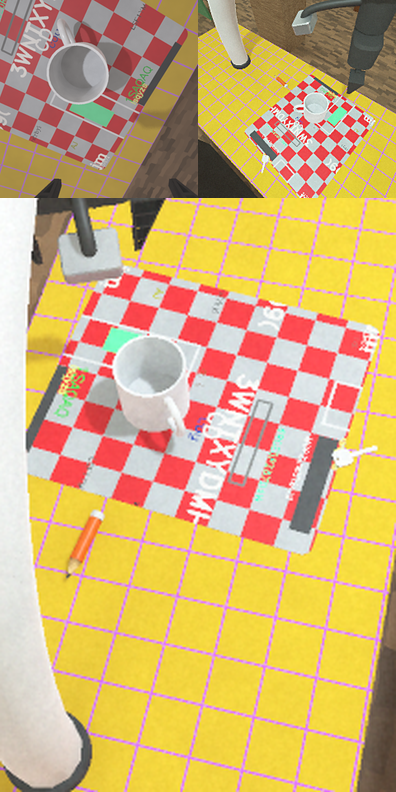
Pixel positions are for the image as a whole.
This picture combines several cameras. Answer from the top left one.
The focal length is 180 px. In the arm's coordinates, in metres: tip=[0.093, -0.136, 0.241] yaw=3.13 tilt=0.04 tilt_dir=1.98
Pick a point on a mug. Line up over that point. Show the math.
Mug: at (77, 69)
Spot straight below the gripper: (108, 107)
Error right in the picture: about -0.056 m
Error up in the picture: about 0.074 m
Picture right, in the arm's axes = (cos(yaw), sin(yaw)) = (cos(3.13), sin(3.13)) = (-1.000, 0.012)
Picture up, in the arm's axes = (-sin(yaw), cos(yaw)) = (-0.012, -1.000)
Move = error right * picture right + error up * picture up = -0.056 * (-1.000, 0.012) + 0.074 * (-0.012, -1.000) = (0.055, -0.075) m
New position = tip + move = (0.093, -0.136) + (0.055, -0.075) = (0.148, -0.211) m
Length of the move = sqrt(0.055^2 + (-0.075)^2) = 0.093 m
Lined up before moving (within 0.02 m)? 0.093 >= 0.02, so no
